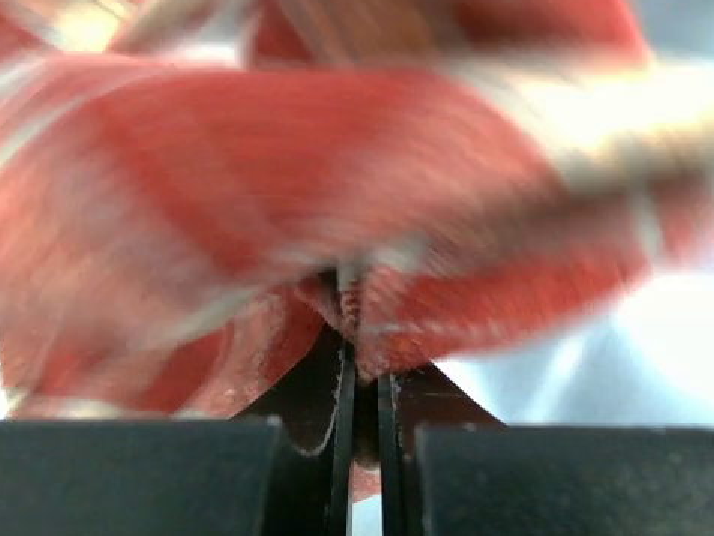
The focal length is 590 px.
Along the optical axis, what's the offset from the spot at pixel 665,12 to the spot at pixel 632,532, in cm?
-39.1
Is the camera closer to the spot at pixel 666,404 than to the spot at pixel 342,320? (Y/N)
N
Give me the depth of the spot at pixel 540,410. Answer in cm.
37.2
